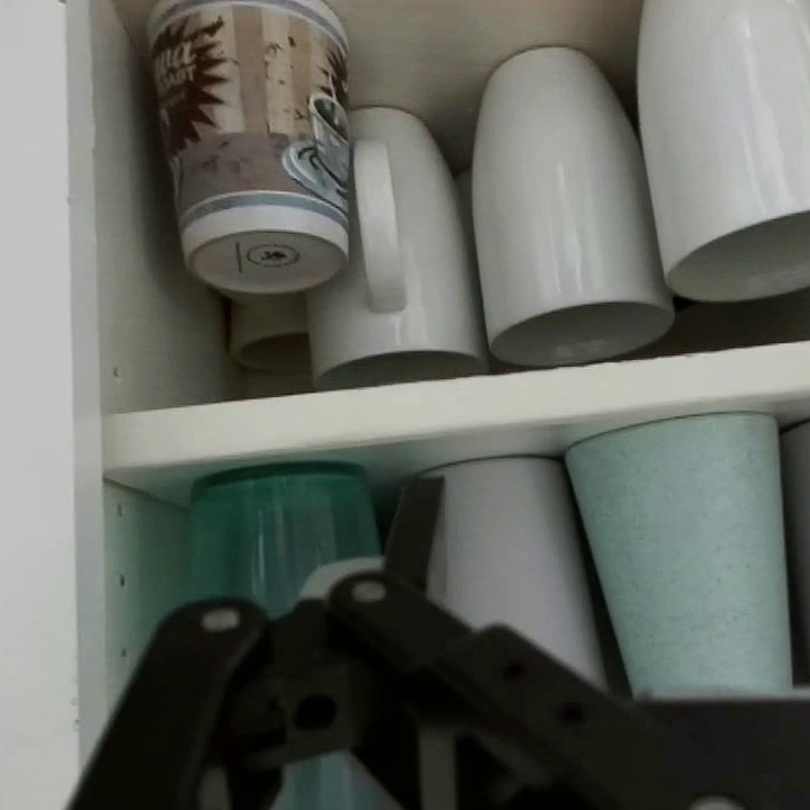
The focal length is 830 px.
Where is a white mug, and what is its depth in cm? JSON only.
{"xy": [776, 212], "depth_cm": 31.8}
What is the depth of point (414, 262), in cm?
41.9
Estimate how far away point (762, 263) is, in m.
0.363
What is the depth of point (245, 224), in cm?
33.3
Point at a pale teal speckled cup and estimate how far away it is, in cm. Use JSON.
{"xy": [676, 476], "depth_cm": 30.3}
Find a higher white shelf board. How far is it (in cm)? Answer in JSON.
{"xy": [402, 429], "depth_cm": 27.5}
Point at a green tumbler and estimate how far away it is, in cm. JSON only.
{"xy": [281, 515], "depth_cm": 28.9}
